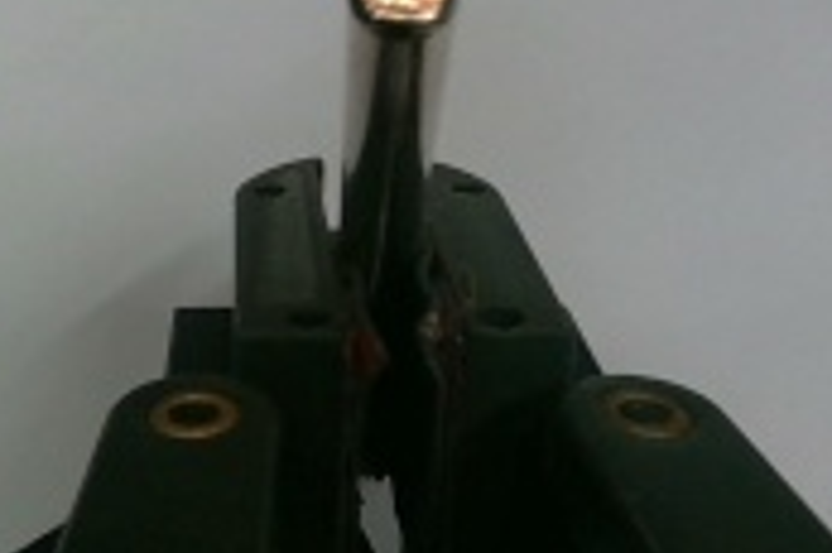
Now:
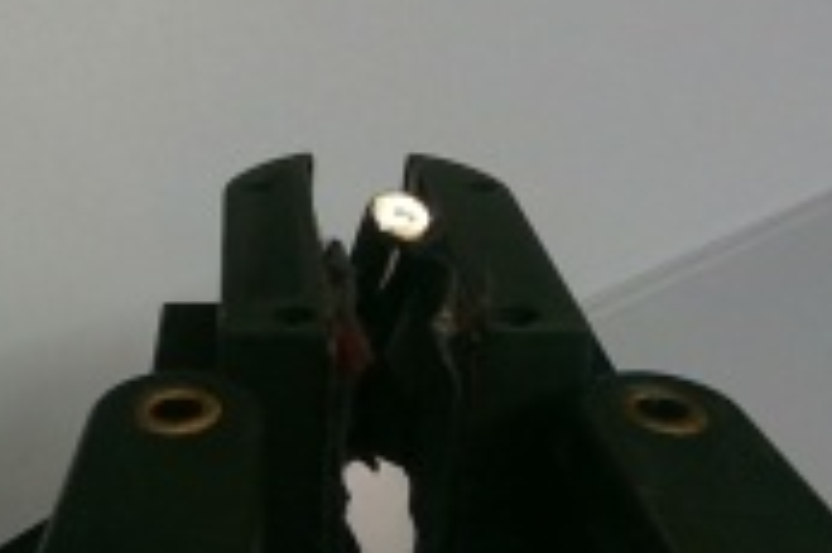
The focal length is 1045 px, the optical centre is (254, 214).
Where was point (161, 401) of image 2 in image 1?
on the gripper
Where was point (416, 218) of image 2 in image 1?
moved
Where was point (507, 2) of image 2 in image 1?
[91, 293]
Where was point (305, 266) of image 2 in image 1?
on the gripper
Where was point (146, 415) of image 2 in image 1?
on the gripper
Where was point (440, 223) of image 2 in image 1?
on the gripper
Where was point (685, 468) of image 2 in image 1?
on the gripper
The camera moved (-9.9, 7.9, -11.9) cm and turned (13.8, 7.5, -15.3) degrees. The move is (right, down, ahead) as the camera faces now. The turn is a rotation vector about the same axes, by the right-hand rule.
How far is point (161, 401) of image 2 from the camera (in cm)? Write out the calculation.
Match in image 1: it moves with the camera, so can't triangulate
Depth by eye ≈ 7.3 cm
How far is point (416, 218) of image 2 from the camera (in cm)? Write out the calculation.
Match in image 1: it moved, so can't triangulate
Depth by eye ≈ 9.4 cm
